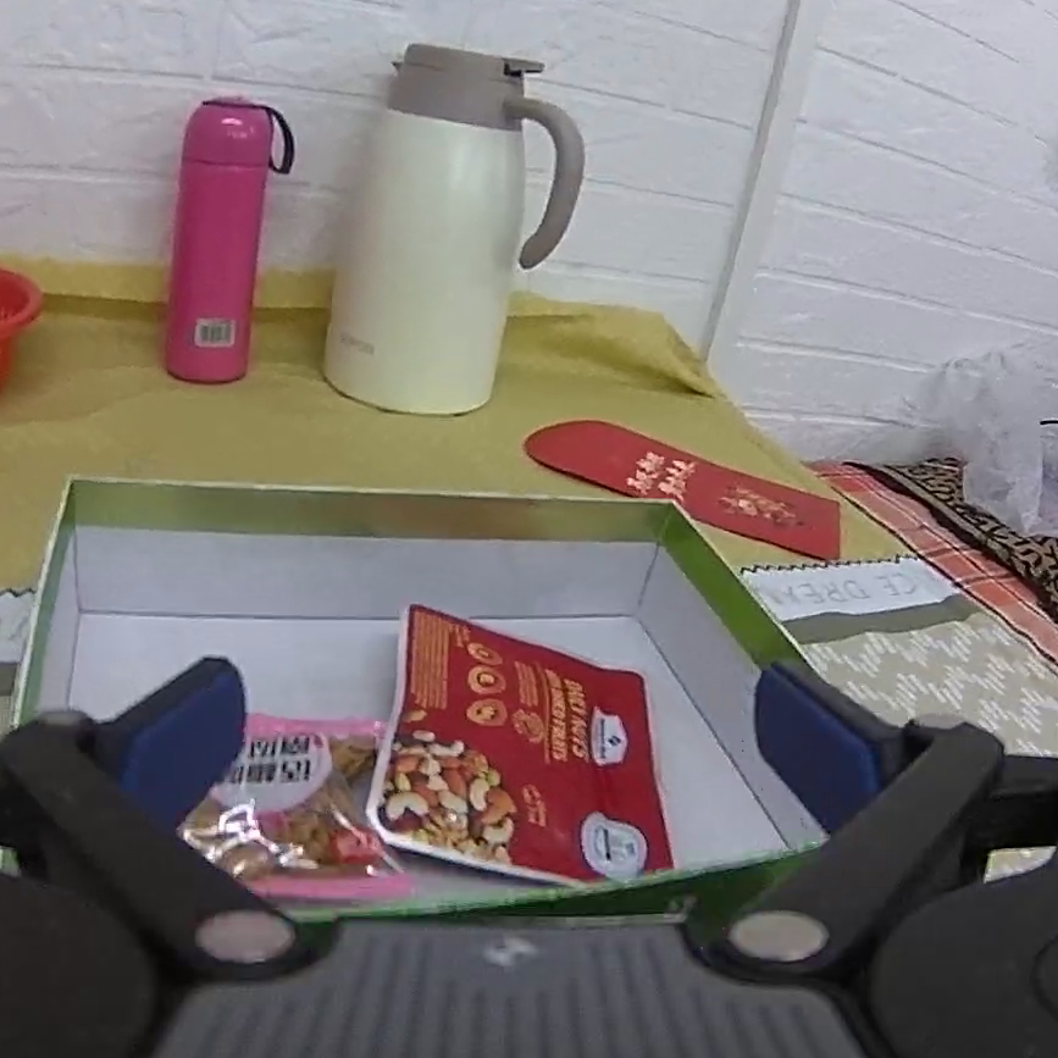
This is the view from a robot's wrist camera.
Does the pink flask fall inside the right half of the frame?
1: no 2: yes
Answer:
1
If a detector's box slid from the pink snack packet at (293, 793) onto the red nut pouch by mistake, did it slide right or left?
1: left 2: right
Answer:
2
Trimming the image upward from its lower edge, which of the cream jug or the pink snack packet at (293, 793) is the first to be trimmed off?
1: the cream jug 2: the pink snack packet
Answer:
2
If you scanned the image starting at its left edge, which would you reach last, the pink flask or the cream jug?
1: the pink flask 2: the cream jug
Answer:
2
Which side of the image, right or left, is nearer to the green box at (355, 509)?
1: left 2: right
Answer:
1
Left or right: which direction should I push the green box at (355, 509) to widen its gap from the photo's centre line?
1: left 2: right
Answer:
1
